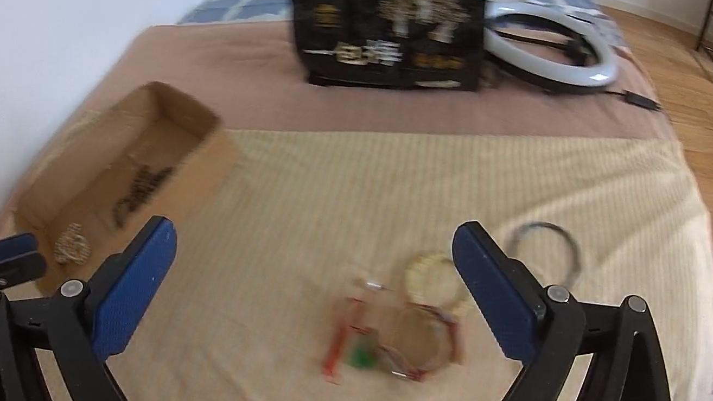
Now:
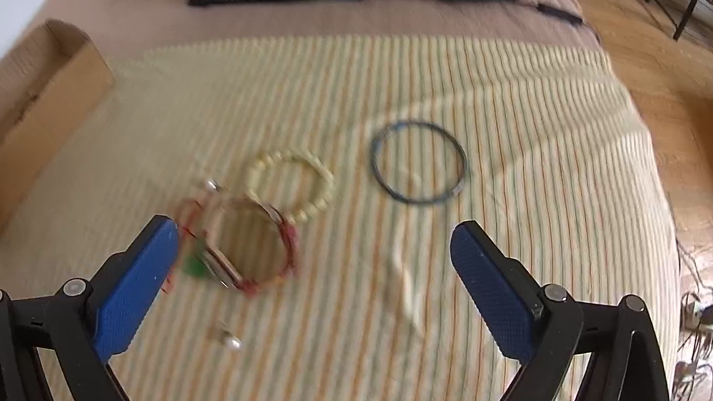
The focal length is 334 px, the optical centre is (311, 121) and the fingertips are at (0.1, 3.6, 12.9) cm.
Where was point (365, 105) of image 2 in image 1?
[501, 208]
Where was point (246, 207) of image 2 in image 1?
[408, 306]
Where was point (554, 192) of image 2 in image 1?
[637, 276]
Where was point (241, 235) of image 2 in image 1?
[405, 330]
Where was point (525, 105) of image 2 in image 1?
[619, 201]
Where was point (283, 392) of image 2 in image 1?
out of view
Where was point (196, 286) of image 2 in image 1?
[363, 377]
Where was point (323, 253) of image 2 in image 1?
[476, 343]
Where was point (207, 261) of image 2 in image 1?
[379, 356]
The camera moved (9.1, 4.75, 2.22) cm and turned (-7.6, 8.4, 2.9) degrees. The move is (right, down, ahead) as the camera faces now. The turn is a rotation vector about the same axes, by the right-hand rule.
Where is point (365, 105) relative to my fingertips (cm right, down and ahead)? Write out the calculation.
Match in image 1: (501, 208)
Lens distortion: too large to triangulate
Depth by eye ≈ 26.8 cm
Right of the camera = (x - centre x) × depth / focal length = (365 - 311) × 26.8 / 334 = 4.3 cm
Down from the camera = (y - centre y) × depth / focal length = (105 - 121) × 26.8 / 334 = -1.3 cm
From the fingertips = (right, down, depth) - fingertips = (4.3, -1.3, 26.8) - (0.1, 3.6, 12.9) = (4.2, -4.9, 13.9) cm
Between the fingers? no
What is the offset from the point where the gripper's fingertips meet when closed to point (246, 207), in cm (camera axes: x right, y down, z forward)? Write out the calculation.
Match in image 1: (408, 306)
Lens distortion: too large to triangulate
Depth by eye ≈ 21.2 cm
Right of the camera ≈ -4.3 cm
Down from the camera ≈ 5.6 cm
From the fingertips = (right, down, depth) - fingertips = (-4.3, 5.6, 21.2) - (0.1, 3.6, 12.9) = (-4.4, 2.0, 8.3) cm
Between the fingers? no
